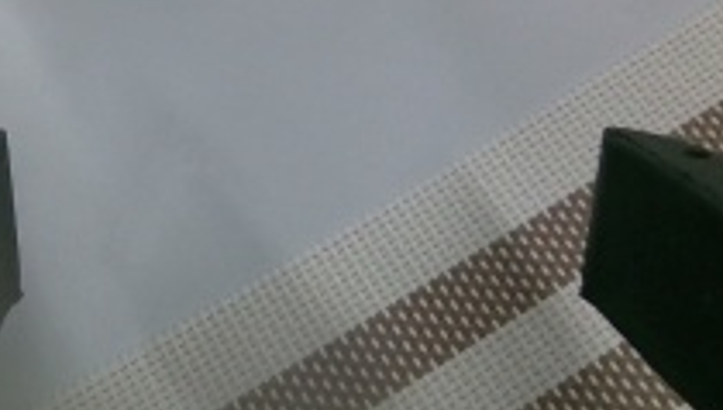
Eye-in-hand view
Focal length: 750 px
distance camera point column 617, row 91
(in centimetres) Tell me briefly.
The estimated depth of point column 617, row 91 from the camera is 13.8 cm.
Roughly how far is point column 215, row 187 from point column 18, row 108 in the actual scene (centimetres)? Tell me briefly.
A string stretched from point column 215, row 187 to point column 18, row 108 would measure 3.9 cm.
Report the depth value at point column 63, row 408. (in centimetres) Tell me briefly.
Measured from the camera, point column 63, row 408 is 11.5 cm away.
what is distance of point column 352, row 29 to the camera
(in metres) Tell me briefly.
Point column 352, row 29 sits 0.136 m from the camera.
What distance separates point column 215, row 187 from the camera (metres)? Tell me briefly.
The depth of point column 215, row 187 is 0.127 m.
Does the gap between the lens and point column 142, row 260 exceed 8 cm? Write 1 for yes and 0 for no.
1
